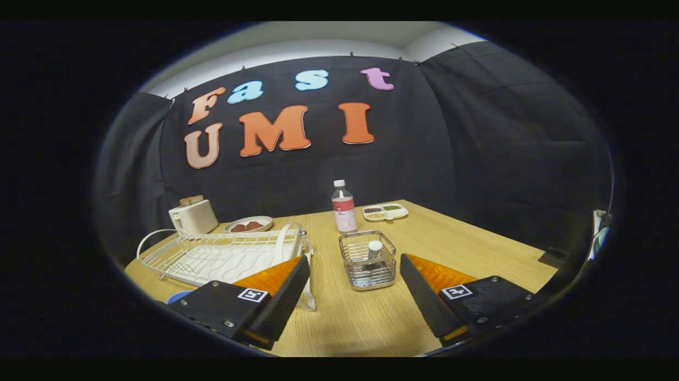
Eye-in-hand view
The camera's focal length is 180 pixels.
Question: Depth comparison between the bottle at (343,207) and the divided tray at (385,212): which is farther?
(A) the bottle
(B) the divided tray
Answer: (B)

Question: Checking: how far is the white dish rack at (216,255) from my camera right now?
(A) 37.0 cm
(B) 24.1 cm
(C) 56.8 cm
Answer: (A)

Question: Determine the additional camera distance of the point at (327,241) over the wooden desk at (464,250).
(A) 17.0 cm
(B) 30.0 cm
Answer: (A)

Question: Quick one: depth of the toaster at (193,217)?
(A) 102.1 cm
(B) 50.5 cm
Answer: (B)

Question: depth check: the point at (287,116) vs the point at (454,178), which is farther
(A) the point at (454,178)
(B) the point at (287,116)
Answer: (A)

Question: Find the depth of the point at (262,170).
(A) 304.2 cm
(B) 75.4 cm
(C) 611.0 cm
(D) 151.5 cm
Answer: (B)

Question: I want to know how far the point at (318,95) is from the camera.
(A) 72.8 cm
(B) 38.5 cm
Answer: (A)

